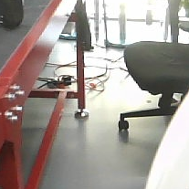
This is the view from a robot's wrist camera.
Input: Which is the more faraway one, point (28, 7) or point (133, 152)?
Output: Point (133, 152).
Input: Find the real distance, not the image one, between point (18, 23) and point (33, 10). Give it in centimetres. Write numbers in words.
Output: Nineteen centimetres.
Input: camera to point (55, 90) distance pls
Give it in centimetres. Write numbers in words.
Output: Two hundred forty-one centimetres.
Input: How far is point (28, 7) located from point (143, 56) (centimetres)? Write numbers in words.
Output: Seventy-seven centimetres.
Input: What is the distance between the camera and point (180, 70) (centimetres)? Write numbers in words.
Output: One hundred ninety-six centimetres.
